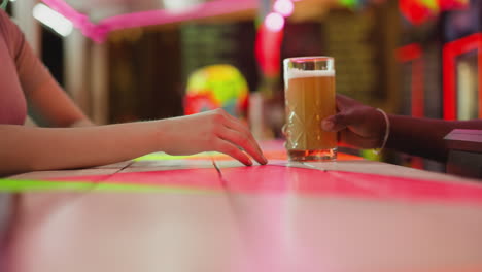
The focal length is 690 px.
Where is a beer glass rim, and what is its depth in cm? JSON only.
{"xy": [309, 59], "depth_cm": 102.3}
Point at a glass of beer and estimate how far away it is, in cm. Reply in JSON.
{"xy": [309, 107], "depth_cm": 102.6}
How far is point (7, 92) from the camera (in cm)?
106.2
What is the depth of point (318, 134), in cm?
101.4
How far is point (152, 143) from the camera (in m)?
0.911
